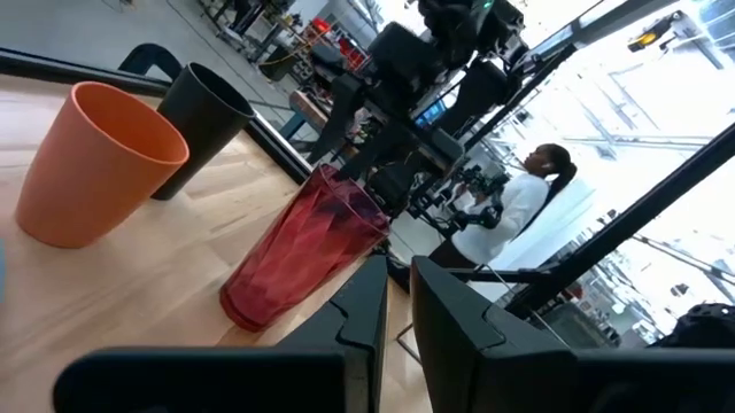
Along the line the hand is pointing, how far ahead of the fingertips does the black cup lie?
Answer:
10.0 inches
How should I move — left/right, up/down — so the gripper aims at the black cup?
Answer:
left: 6.3 inches, then up: 1.0 inches
